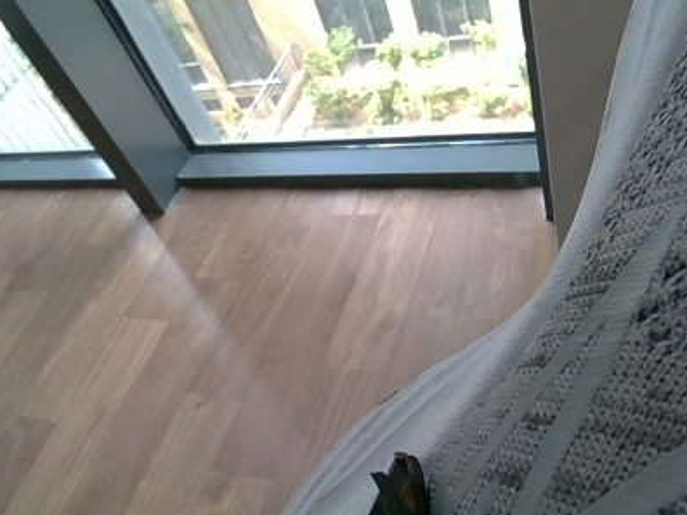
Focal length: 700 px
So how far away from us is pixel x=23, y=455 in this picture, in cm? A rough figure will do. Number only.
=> 109
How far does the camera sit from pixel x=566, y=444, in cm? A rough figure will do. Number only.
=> 7
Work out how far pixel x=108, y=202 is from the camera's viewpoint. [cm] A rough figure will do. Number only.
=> 156
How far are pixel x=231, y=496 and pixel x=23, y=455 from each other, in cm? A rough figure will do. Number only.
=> 41
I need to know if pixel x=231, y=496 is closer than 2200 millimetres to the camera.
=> yes
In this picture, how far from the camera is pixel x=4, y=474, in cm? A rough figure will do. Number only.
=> 107
